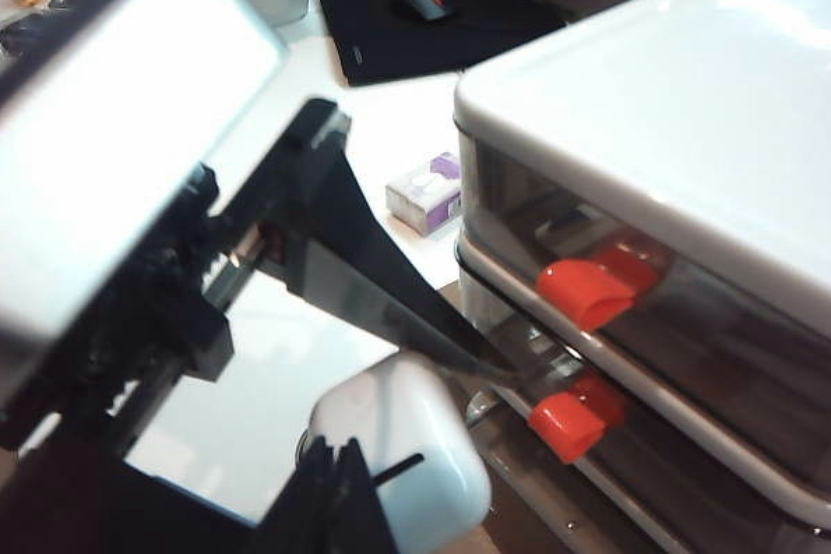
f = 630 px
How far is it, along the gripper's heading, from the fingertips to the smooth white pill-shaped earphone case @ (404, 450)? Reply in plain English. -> 41 mm from the fingertips.
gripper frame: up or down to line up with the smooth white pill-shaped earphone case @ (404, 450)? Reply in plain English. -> The gripper should go down.
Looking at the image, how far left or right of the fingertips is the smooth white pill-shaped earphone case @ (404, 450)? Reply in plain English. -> I'd say 10 mm right.
